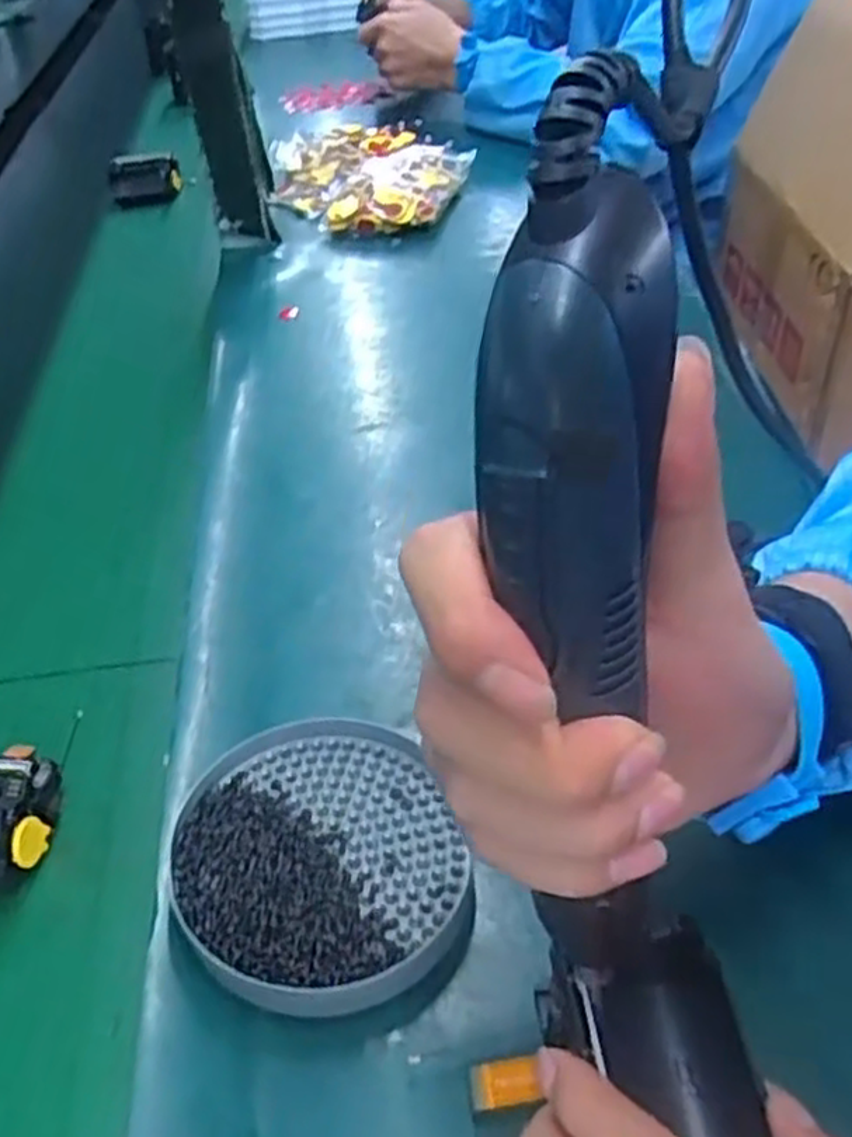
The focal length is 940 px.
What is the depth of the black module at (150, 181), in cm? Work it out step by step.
Edges: (108, 181), (182, 181)
Actual size ~ 7.7 cm
Size in the image = 182 - 108 = 74 px
Depth = focal length * actual size / size in the image = 940 * 7.7 / 74 = 97.8 cm
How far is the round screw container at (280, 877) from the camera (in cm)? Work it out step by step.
Edges: (169, 867), (472, 867)
Actual size ~ 11.6 cm
Size in the image = 472 - 169 = 303 px
Depth = focal length * actual size / size in the image = 940 * 11.6 / 303 = 36.0 cm
